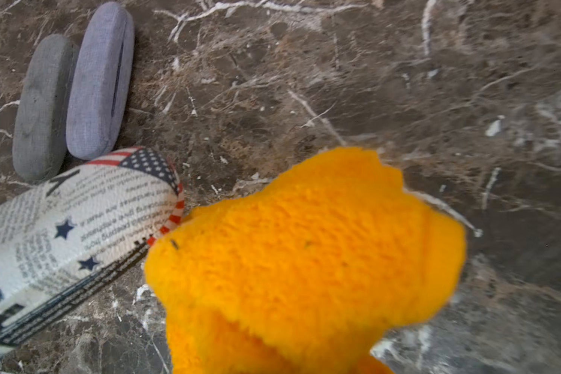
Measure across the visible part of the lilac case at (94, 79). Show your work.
Actual size ≈ 5.7 cm
Edge pixels: (74, 75), (129, 87)
Apparent size = √((129 - 74)² + (87 - 75)²) = 56 px
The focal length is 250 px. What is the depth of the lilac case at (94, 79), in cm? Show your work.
Distance = focal length × actual size / apparent size = 250 × 5.7 / 56 = 25.4 cm
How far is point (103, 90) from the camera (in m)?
0.253
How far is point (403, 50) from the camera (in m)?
0.196
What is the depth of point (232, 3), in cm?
25.3
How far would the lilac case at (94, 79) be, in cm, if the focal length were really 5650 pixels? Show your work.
Distance = focal length × actual size / apparent size = 5650 × 5.7 / 56 = 575.1 cm
